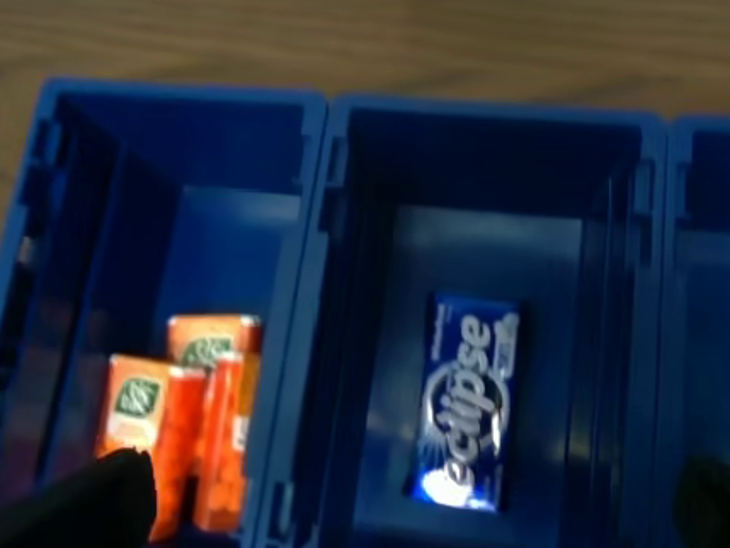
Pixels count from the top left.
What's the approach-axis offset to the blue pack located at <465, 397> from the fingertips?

about 89 mm

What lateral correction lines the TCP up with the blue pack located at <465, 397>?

15 mm right

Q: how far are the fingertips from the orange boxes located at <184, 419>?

about 140 mm

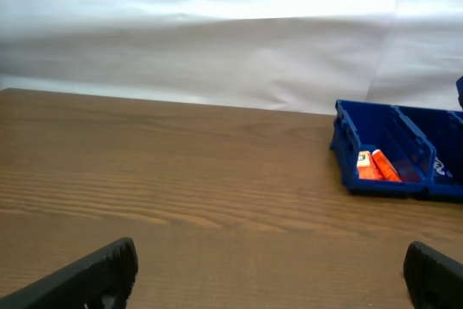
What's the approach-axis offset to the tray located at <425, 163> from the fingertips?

about 262 mm

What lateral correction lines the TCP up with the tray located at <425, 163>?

194 mm right

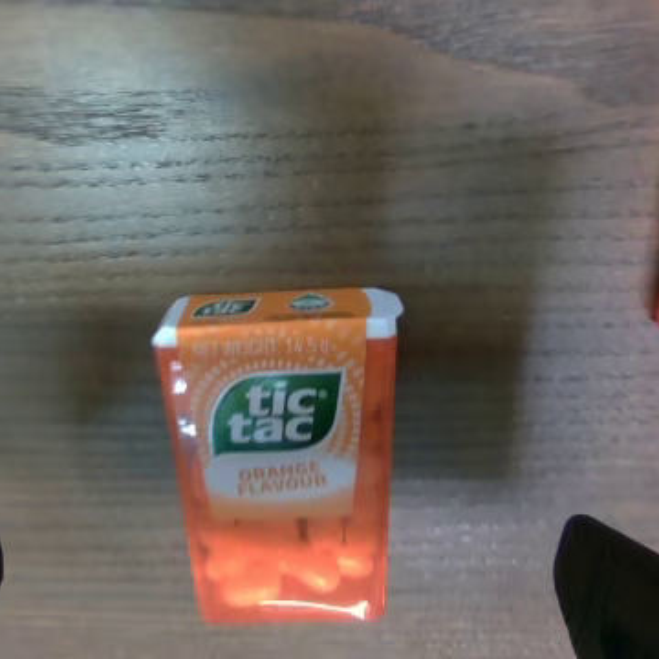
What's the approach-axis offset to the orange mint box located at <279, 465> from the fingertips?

about 8 mm

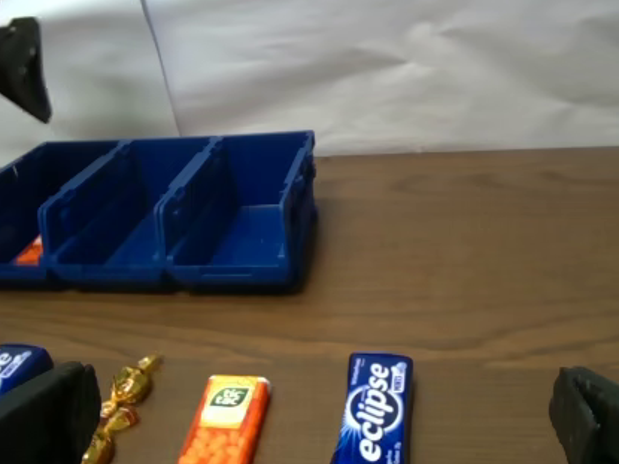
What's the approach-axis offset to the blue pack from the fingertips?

about 107 mm

